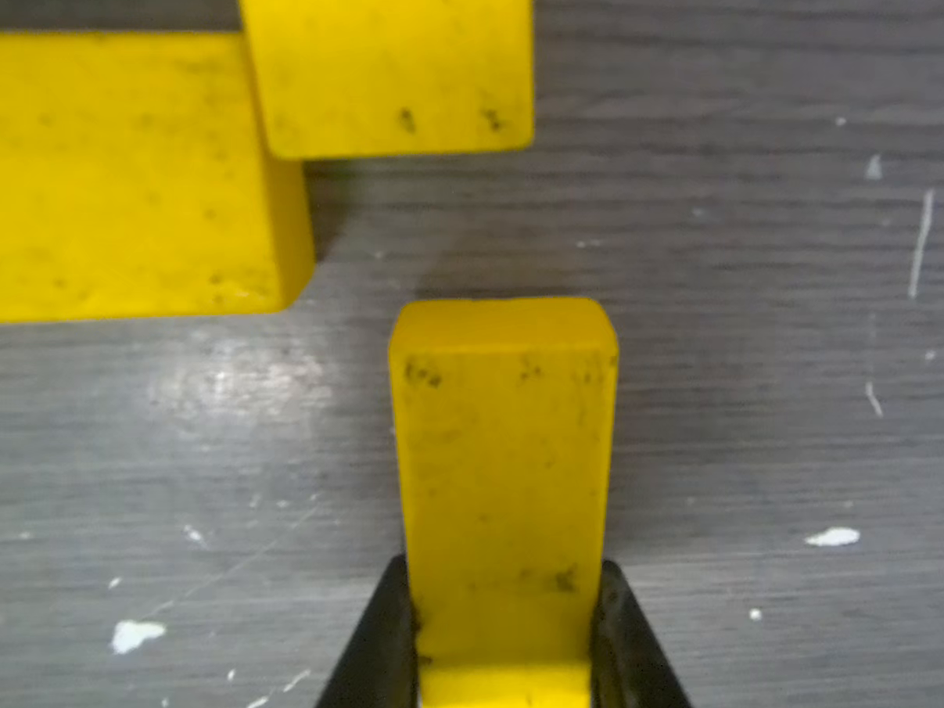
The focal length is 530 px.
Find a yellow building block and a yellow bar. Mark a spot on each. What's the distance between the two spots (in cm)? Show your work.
Yellow building block: pixel (30, 174), depth ~ 5.5 cm
Yellow bar: pixel (505, 370), depth ~ 6.7 cm
Gap in the image plane ~ 5.3 cm
Depth gap = 6.7 - 5.5 = 1.2 cm
Straight-line distance = sqrt(gap in the image plane**2 + depth gap**2) = sqrt(5.3**2 + 1.2**2) = 5.4 cm
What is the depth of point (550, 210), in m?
0.074
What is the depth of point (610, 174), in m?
0.073
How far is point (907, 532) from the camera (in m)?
0.102
